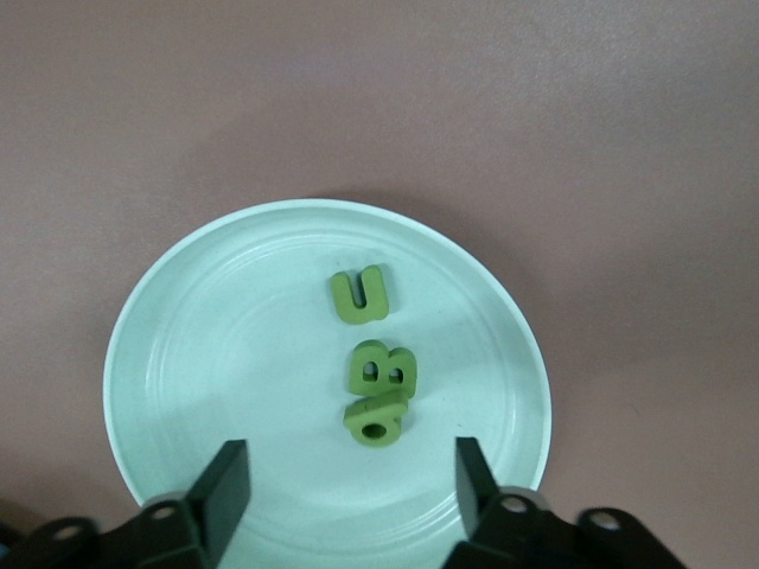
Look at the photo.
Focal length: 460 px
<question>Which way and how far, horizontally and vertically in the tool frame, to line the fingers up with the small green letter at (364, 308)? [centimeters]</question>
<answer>0.4 right; 4.5 up</answer>
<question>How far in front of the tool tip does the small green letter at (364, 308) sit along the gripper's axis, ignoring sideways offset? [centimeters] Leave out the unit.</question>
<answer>4.5</answer>
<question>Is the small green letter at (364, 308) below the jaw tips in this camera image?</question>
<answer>no</answer>
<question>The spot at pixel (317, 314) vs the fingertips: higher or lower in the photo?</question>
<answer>higher</answer>
